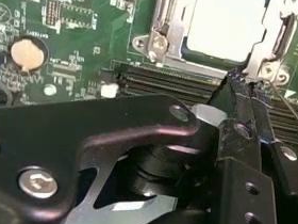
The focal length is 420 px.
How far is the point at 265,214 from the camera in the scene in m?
0.083

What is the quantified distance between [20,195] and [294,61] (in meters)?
0.227

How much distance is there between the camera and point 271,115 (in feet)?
0.915

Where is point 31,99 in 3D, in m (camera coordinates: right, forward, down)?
(-0.078, 0.298, -0.008)

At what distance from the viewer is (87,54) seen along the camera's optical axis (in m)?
0.276

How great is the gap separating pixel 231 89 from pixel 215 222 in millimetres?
80

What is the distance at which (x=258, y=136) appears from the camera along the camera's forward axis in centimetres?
12.3

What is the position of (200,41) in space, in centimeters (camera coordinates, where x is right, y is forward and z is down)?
(3.1, 25.5, -4.2)

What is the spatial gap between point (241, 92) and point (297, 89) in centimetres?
13.6

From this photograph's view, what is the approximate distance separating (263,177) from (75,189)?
0.044 m

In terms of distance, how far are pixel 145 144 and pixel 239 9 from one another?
16.4cm

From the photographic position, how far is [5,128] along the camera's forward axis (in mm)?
81

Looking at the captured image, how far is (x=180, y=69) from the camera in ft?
0.895

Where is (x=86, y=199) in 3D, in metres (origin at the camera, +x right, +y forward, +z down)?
(-0.013, 0.095, 0.019)

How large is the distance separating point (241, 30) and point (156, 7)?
5.2 centimetres

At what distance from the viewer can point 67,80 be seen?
0.287 m

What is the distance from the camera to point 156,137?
102 millimetres

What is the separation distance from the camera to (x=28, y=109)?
0.290 ft
